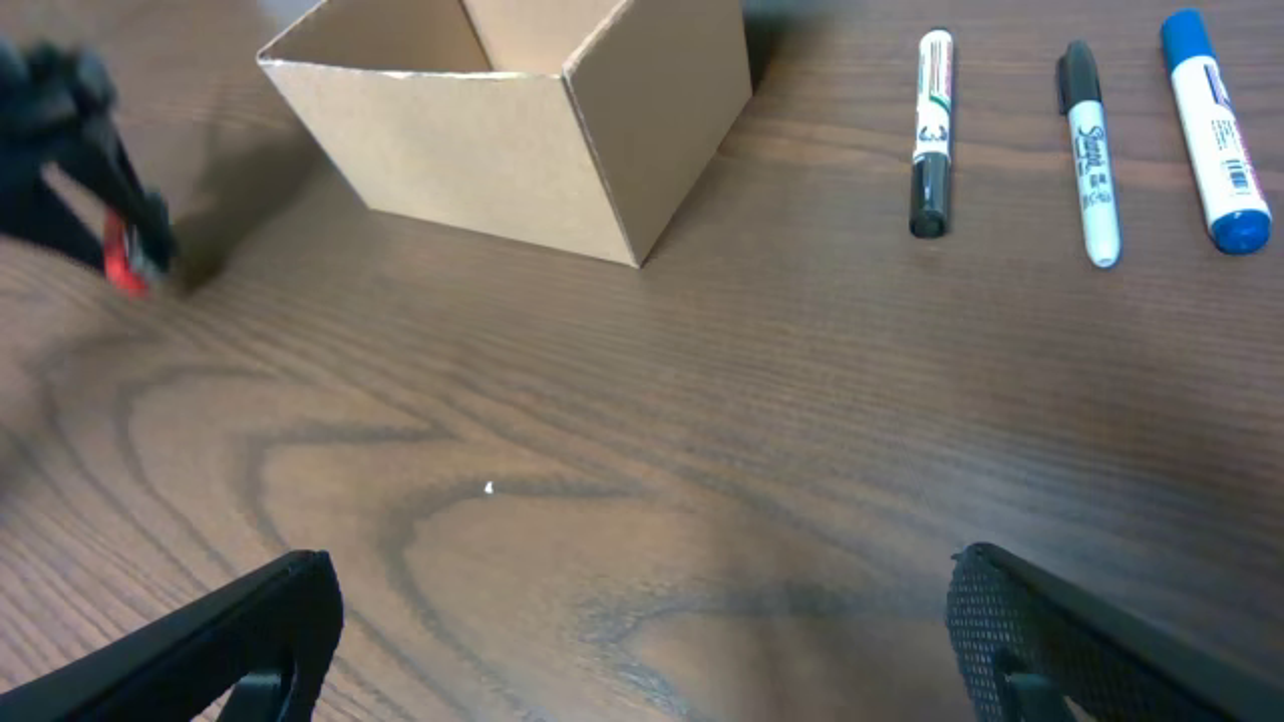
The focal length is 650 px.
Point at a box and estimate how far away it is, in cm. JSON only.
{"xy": [518, 119], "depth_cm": 24.8}
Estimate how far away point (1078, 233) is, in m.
0.248
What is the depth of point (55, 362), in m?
0.382
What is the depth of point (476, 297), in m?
0.316
